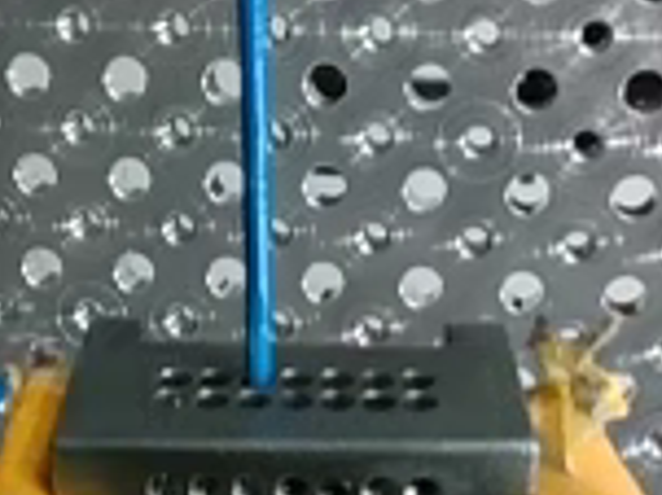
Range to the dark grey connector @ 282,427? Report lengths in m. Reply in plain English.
Along the camera's viewing axis, the dark grey connector @ 282,427 is 0.121 metres out.
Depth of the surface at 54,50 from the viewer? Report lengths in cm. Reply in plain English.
Measured from the camera, the surface at 54,50 is 27.8 centimetres away.
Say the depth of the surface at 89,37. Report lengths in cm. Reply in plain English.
Measured from the camera, the surface at 89,37 is 27.7 centimetres away.
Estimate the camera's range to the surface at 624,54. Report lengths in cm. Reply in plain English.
The distance from the camera to the surface at 624,54 is 27.0 centimetres.
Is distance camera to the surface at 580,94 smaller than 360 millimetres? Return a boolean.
true
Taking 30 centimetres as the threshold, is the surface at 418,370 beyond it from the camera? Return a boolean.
false
